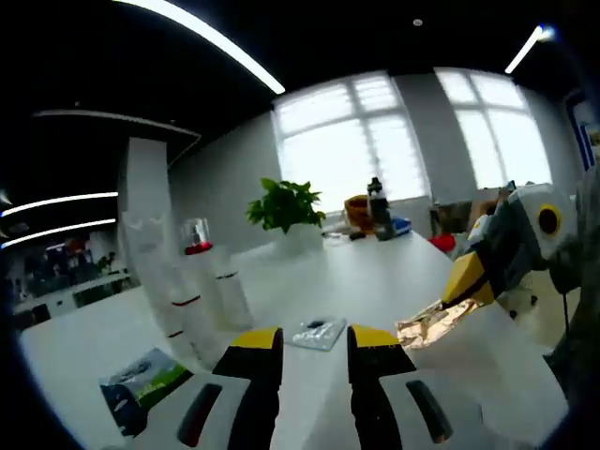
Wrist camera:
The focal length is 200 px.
what's the real distance the spot at pixel (472, 164) to the spot at pixel (324, 96)
Measure in feet.
Answer: 6.7 ft
the spot at pixel (319, 219) vs the spot at pixel (452, 119), which is further away
Answer: the spot at pixel (452, 119)
From where this photo was taken, how far away is the spot at pixel (324, 96), in feet?
Answer: 7.0 ft
11 ft — is the spot at pixel (472, 164) closer than that to the camera?
Answer: yes
At what distance from the camera does the spot at pixel (363, 189) appear, in feet?
Answer: 7.2 ft
